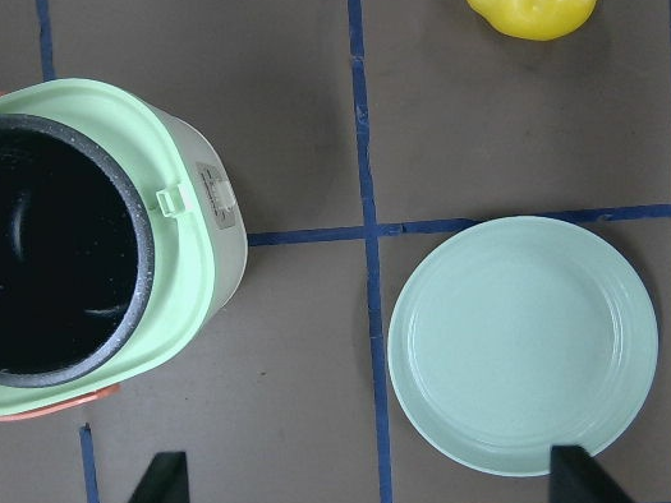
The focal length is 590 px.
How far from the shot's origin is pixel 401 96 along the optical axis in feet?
1.496

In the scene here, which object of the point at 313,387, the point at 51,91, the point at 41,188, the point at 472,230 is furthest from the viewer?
the point at 313,387

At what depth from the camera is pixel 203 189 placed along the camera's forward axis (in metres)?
0.336

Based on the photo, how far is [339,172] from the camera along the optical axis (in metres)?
0.464

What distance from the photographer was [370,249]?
47.0cm

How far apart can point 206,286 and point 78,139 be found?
9.6cm

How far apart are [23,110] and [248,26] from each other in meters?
0.211

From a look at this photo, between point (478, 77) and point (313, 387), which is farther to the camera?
point (313, 387)

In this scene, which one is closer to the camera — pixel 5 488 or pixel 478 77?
pixel 478 77

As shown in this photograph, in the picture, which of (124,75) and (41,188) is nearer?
(41,188)

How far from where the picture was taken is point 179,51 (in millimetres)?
457

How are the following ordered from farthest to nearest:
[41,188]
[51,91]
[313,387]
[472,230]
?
[313,387] → [472,230] → [41,188] → [51,91]

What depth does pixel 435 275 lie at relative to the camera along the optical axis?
45.3 cm

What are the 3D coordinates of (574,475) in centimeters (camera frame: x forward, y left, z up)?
(13.5, -5.4, -5.1)

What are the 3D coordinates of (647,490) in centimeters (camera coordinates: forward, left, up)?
(48.4, -25.3, -19.5)

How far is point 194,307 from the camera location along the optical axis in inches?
12.30

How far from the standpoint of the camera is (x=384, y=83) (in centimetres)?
45.5

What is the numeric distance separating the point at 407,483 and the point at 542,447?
112mm

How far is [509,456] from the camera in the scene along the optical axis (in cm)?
47.3

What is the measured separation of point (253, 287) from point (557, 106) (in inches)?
10.86

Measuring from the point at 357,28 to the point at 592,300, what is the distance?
277 millimetres

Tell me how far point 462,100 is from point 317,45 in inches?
4.69

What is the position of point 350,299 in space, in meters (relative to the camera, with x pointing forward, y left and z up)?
(0.475, -0.012, -0.038)
